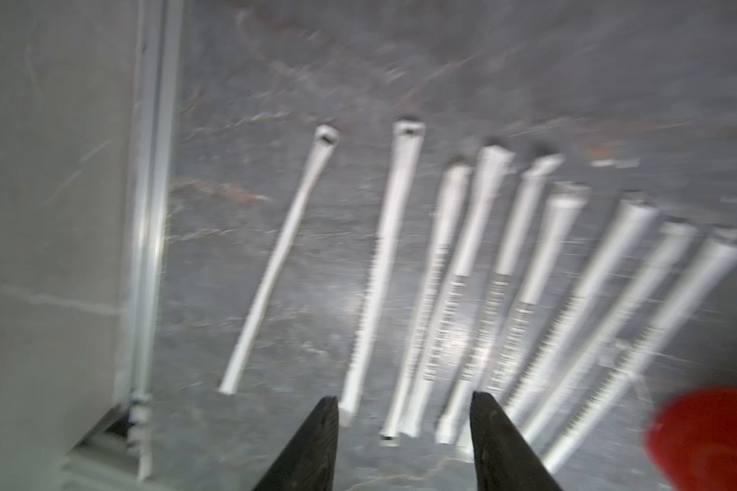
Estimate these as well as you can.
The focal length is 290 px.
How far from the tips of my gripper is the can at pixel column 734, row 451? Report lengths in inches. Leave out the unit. 9.8
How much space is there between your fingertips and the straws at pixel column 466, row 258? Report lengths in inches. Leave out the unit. 5.1
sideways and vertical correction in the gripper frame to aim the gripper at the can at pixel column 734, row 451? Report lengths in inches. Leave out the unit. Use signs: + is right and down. (8.5, 4.3)
